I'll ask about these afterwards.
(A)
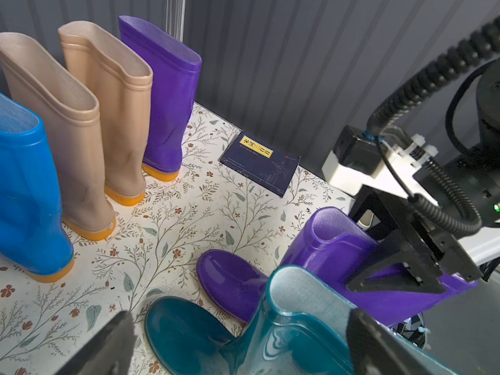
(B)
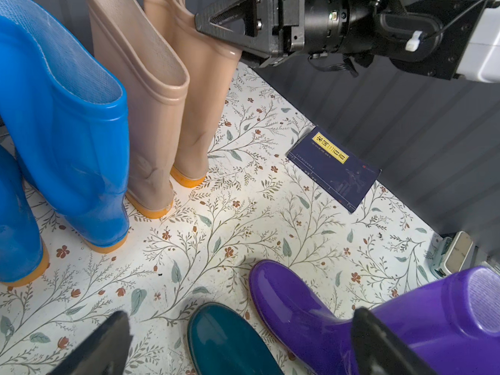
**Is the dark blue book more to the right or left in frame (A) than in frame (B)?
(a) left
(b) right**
a

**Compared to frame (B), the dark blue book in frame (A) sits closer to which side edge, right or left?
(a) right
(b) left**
b

